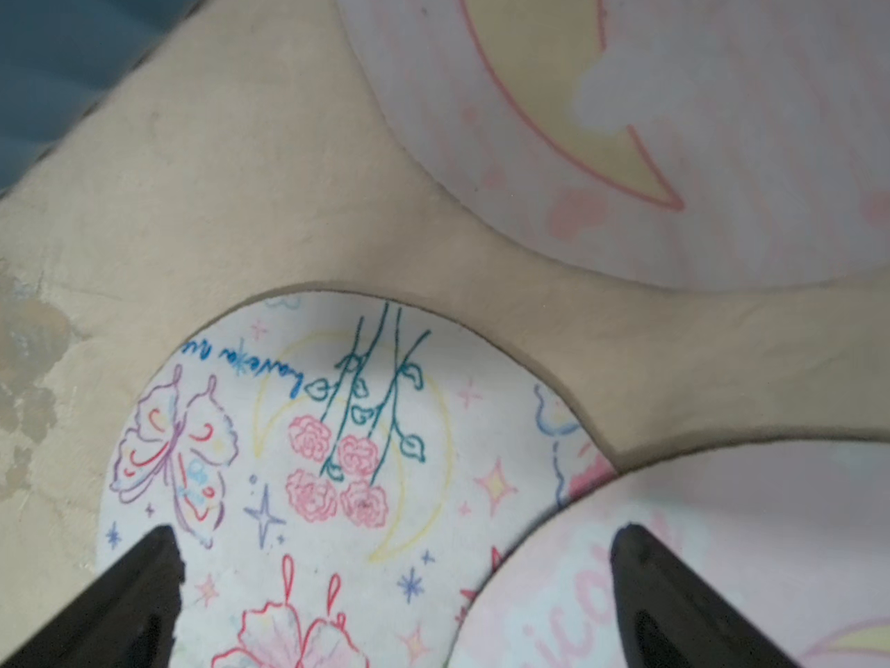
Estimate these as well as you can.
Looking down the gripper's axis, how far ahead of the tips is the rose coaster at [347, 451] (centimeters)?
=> Moving straight along its axis, the tool tip reaches the level of the rose coaster at [347, 451] after 3.6 cm.
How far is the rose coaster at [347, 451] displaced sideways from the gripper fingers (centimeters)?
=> The TCP must translate sideways to align with the rose coaster at [347, 451], by 1.5 cm left.
